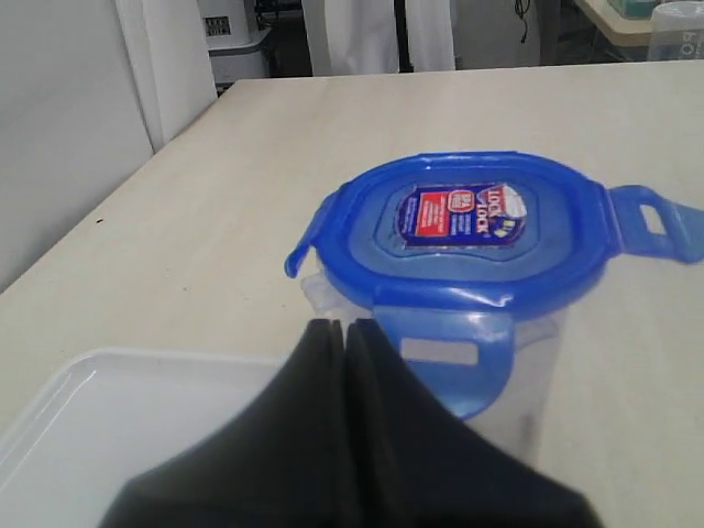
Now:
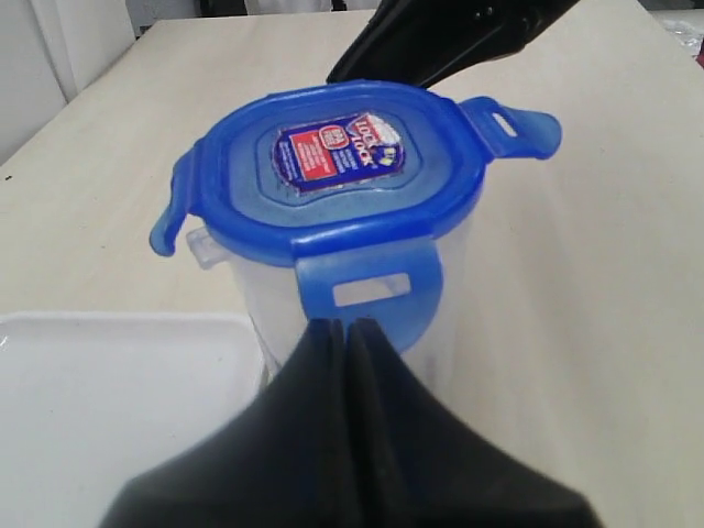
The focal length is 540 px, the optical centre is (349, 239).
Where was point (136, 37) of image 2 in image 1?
[218, 95]
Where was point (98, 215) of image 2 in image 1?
[181, 258]
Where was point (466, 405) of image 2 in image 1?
[550, 475]
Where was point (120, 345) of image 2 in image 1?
[199, 386]
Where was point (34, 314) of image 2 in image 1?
[121, 350]
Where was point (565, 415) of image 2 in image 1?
[658, 494]
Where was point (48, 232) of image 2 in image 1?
[135, 273]
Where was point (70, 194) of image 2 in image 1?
[156, 237]
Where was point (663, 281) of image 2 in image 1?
out of view
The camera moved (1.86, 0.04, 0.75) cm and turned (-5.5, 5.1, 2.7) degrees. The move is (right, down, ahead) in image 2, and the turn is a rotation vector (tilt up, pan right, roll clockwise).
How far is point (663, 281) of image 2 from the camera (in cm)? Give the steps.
Match in image 1: out of view, so can't triangulate
Depth ≈ 33.3 cm
